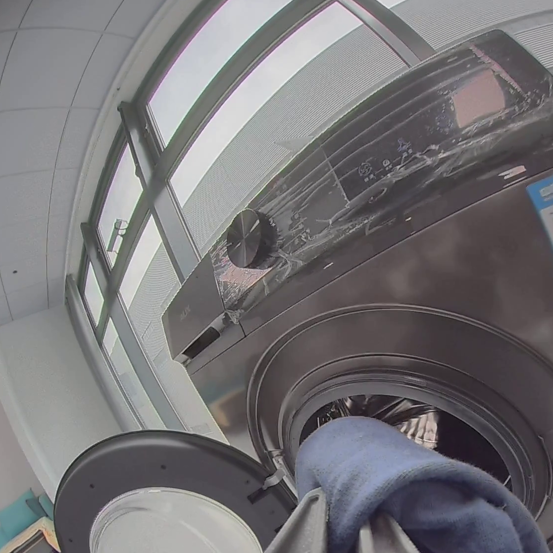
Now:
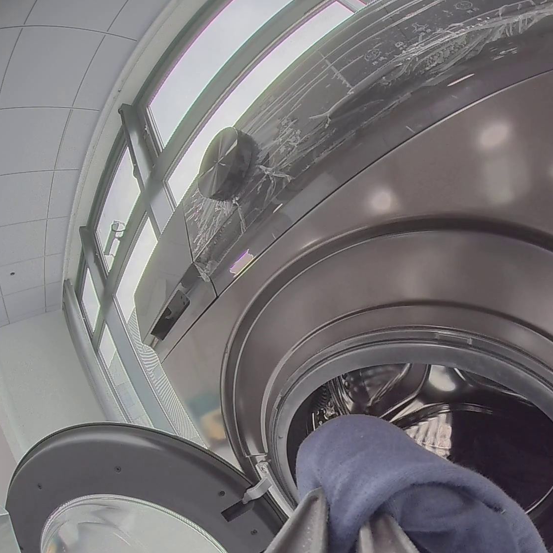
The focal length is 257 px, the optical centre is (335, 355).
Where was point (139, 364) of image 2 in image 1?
[142, 354]
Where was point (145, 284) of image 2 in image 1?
[172, 309]
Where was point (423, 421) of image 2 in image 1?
[412, 417]
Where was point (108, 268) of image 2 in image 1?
[111, 264]
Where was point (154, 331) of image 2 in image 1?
[185, 352]
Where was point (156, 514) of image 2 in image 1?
[195, 501]
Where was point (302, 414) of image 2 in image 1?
[310, 422]
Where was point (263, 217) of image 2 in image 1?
[282, 286]
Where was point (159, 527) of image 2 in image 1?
[198, 512]
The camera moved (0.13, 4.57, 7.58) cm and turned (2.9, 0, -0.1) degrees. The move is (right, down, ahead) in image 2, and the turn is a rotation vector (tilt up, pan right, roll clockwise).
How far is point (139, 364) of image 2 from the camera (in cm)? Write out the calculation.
Same point in image 1: (142, 354)
Lens distortion: too large to triangulate
Estimated depth ≈ 213.6 cm
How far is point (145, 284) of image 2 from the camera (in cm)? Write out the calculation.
Same point in image 1: (172, 309)
Lens distortion: too large to triangulate
Estimated depth ≈ 29.3 cm
